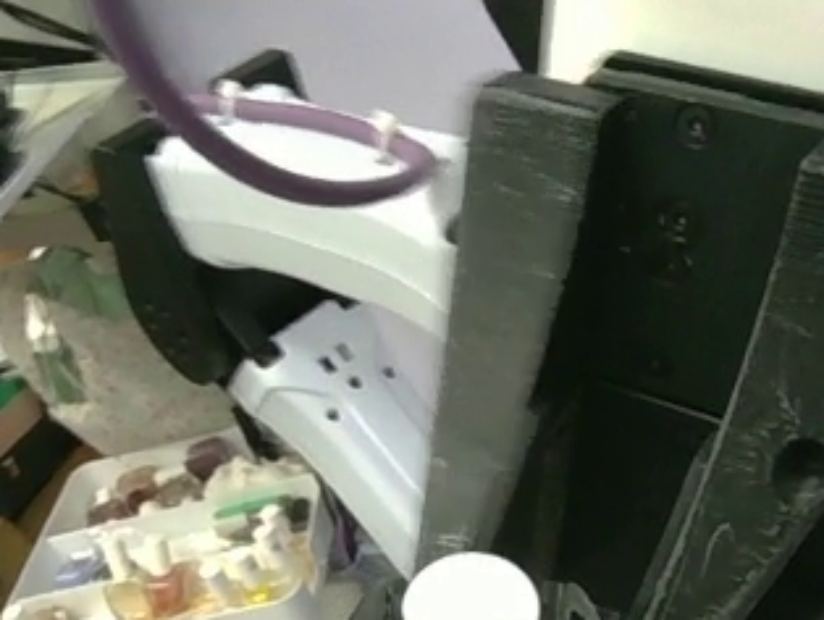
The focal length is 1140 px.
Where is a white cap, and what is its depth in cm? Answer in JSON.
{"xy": [468, 597], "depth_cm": 12.7}
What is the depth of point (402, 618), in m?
0.125
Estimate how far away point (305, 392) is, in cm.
50.0
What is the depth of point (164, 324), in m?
0.502
